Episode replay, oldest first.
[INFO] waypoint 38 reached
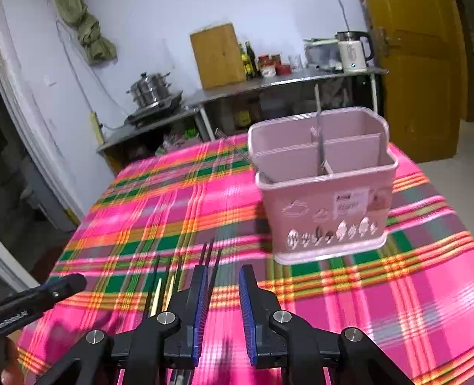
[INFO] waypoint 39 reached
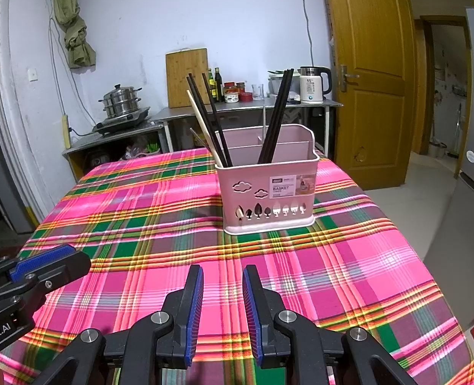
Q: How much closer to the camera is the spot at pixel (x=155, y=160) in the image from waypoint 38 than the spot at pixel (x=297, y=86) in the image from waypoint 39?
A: 750 mm
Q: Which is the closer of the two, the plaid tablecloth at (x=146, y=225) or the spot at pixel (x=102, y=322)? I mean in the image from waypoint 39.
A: The spot at pixel (x=102, y=322)
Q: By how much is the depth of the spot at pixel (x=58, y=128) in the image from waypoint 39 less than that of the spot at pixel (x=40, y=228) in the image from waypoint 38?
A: 1058 mm
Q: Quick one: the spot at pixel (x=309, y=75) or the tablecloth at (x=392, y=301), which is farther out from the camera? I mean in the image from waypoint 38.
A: The spot at pixel (x=309, y=75)
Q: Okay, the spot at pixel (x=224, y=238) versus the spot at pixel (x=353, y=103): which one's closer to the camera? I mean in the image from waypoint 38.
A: The spot at pixel (x=224, y=238)
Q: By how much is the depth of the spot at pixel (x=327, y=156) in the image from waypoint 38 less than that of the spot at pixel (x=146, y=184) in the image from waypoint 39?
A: 307 mm
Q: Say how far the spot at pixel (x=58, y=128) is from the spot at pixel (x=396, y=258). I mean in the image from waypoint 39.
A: Roughly 1740 mm
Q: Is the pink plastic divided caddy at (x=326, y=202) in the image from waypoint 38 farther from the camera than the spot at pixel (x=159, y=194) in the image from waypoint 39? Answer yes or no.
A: No
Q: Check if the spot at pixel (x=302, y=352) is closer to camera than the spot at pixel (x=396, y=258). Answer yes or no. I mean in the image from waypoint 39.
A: Yes
